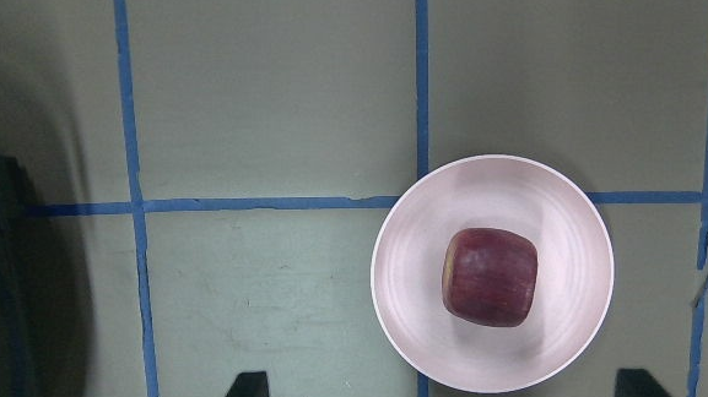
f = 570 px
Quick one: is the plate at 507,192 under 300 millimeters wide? Yes
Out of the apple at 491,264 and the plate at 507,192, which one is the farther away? the plate
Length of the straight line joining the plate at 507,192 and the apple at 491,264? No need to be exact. It's about 9 centimeters.
